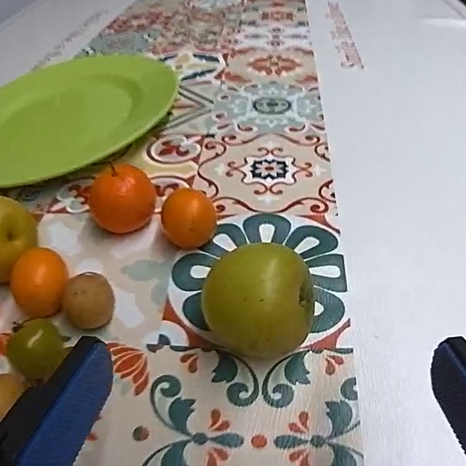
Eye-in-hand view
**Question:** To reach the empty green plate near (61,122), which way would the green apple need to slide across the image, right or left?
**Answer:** Left.

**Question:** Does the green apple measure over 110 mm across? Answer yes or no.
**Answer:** No.

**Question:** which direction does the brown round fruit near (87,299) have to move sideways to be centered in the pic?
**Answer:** Right.

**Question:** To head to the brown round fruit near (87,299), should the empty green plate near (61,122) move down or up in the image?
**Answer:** Down.

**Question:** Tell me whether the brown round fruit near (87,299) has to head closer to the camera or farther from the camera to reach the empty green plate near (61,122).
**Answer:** Farther.

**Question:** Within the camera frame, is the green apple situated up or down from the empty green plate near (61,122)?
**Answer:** Down.

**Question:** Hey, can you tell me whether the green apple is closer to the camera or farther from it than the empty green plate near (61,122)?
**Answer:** Closer.

